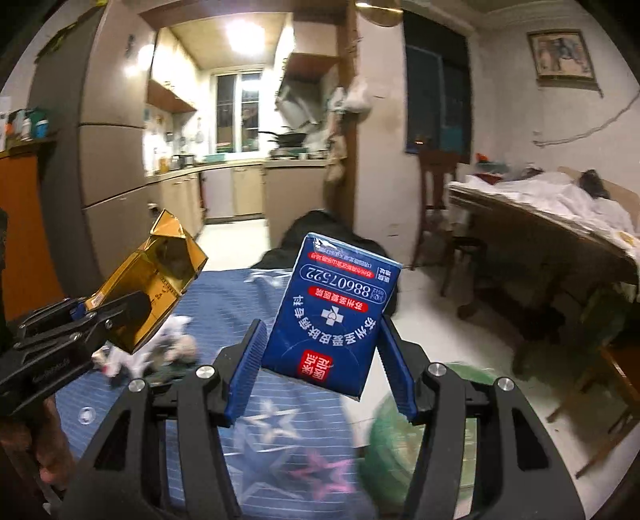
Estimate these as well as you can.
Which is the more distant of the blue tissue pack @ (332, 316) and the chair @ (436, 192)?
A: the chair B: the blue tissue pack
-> A
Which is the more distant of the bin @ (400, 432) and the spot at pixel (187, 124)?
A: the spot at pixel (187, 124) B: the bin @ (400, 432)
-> A
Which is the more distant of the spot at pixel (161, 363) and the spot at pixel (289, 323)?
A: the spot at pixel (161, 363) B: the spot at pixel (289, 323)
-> A
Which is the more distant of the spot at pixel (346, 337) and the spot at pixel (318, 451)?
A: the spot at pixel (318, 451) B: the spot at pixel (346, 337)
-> A
